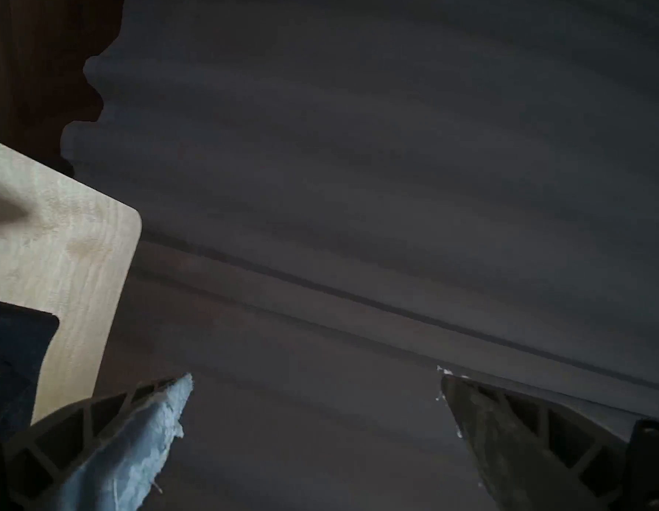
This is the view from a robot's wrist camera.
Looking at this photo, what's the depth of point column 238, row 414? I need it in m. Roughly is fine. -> 0.77
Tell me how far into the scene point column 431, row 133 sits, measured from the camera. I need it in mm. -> 795
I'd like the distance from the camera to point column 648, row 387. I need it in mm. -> 668
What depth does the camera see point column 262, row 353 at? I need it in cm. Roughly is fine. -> 78
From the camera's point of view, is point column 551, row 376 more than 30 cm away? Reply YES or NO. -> YES.
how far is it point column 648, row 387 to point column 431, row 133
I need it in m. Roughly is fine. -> 0.74
